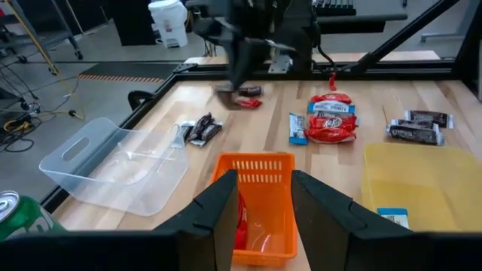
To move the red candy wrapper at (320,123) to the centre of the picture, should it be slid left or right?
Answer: Left
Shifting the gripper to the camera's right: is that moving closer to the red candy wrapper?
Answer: Yes
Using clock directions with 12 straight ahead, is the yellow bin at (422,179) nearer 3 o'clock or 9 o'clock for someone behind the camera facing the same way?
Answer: 3 o'clock
